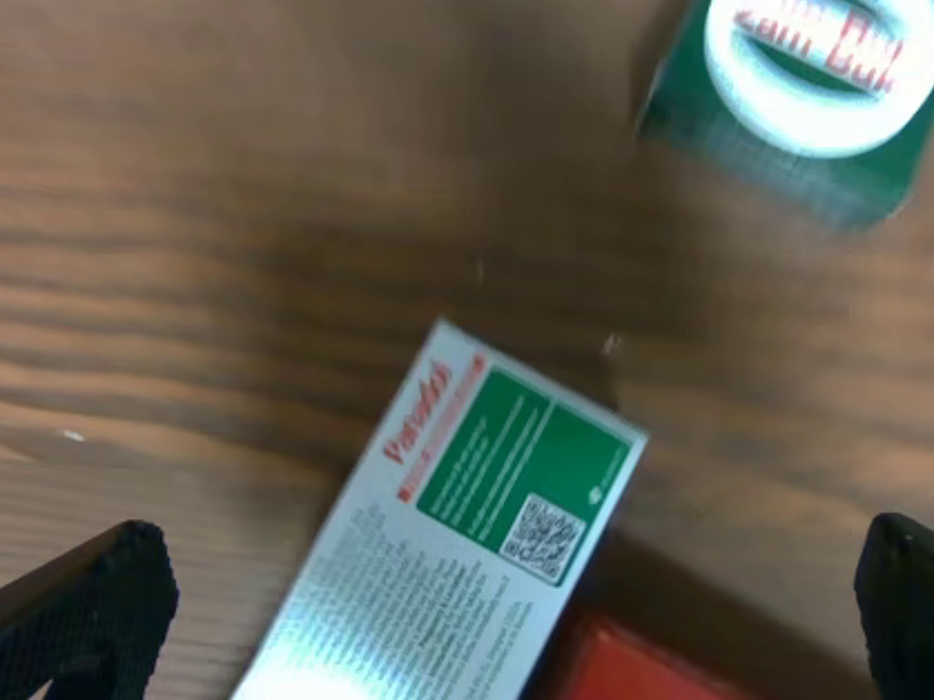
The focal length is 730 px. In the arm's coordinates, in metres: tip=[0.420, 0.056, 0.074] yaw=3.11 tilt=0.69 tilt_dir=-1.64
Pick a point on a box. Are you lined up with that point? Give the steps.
Box: at (464, 522)
Going straight down, the gripper lands at: (483, 526)
Offset right in the picture ≈ -0.004 m
Offset up in the picture ≈ 0.001 m
Picture right, in the arm's axes = (cos(yaw), sin(yaw)) = (cos(3.11), sin(3.11)) = (-1.000, 0.032)
Picture up, in the arm's axes = (-sin(yaw), cos(yaw)) = (-0.032, -1.000)
Move = offset right × picture right + offset up × picture up = -0.004 × (-1.000, 0.032) + 0.001 × (-0.032, -1.000) = (0.004, -0.001) m
Goal = tip + move = (0.420, 0.056) + (0.004, -0.001) = (0.424, 0.055) m
Distance to move = √(0.004² + (-0.001)²) = 0.004 m
Lined up (within 0.02 m)? 0.004 < 0.02, so yes
